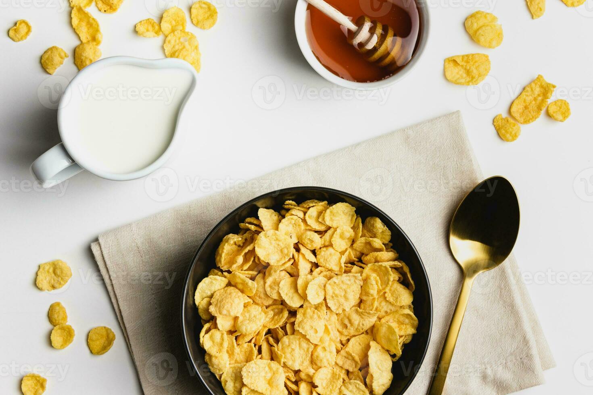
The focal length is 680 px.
Query: Wider than 5 in? I mean the milk. Yes or no?
Result: no
Query: Roughly how long would you say the corn flake at (x=532, y=100) is? Answer in inches. Digits only.
Result: 1.2
Query: Do you know how wide the corn flake at (x=532, y=100) is? Answer in inches. Digits only.
Result: 0.7
